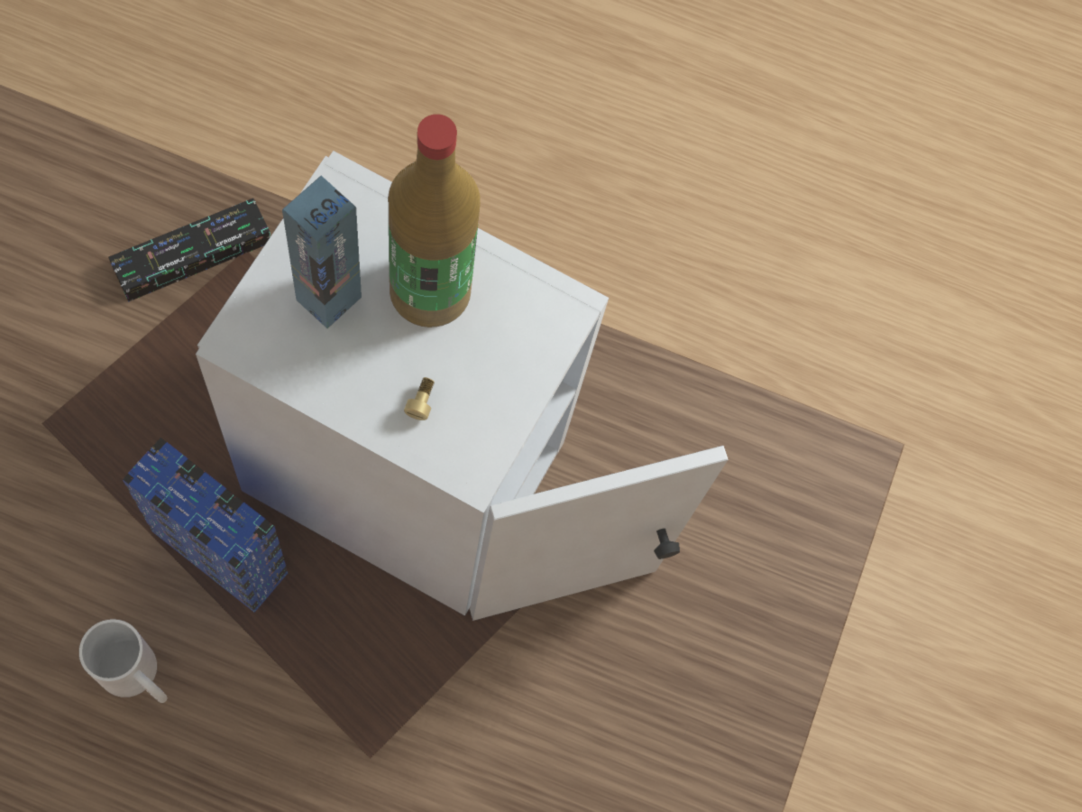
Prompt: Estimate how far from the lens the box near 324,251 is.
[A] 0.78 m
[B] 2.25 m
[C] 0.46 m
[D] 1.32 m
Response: D

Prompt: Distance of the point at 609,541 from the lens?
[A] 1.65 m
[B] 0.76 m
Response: A

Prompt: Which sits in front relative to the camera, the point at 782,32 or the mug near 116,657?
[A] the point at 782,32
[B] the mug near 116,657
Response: B

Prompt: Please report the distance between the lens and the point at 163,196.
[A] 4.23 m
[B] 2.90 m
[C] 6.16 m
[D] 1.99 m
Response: D

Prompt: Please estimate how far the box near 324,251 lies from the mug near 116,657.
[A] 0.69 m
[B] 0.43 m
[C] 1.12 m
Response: A

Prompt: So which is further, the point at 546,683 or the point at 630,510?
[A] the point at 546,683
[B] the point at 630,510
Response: A

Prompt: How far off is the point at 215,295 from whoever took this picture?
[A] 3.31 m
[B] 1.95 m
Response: B

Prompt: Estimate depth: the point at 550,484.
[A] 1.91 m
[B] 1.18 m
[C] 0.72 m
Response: A

